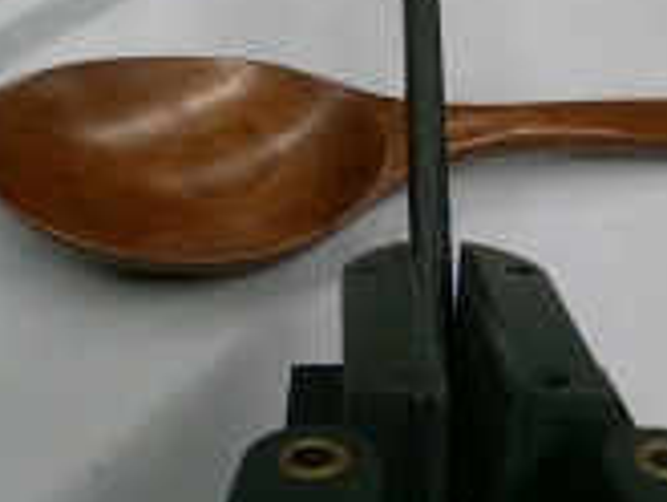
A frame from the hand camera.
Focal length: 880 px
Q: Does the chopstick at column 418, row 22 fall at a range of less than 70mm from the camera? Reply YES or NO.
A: NO
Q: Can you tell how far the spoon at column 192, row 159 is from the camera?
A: approx. 144mm
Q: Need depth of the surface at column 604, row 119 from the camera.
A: approx. 164mm
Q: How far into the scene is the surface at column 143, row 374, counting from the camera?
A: approx. 138mm
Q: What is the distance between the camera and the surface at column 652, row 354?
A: approx. 149mm
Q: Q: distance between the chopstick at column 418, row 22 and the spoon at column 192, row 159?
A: approx. 47mm
